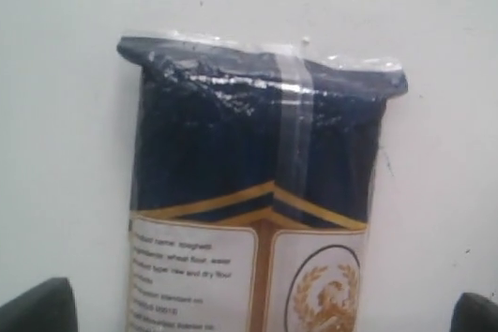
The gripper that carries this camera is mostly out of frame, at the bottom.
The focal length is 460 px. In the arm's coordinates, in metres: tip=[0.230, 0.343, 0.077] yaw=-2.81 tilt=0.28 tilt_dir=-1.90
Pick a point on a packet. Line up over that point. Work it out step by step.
Packet: pixel (252, 234)
Spot straight below the gripper: (251, 292)
Offset right in the image ~ -0.001 m
Offset up in the image ~ 0.018 m
Image right, in the arm's axes = (cos(yaw), sin(yaw)) = (cos(-2.81), sin(-2.81)) = (-0.946, -0.326)
Image up, in the arm's axes = (-sin(yaw), cos(yaw)) = (0.326, -0.946)
Move = offset right * image right + offset up * image up = -0.001 * (-0.946, -0.326) + 0.018 * (0.326, -0.946) = (0.007, -0.017) m
New position = tip + move = (0.230, 0.343) + (0.007, -0.017) = (0.237, 0.326) m
Distance to move = sqrt(0.007**2 + (-0.017)**2) = 0.018 m
Already lined up (within 0.02 m)? 0.018 < 0.02, so yes
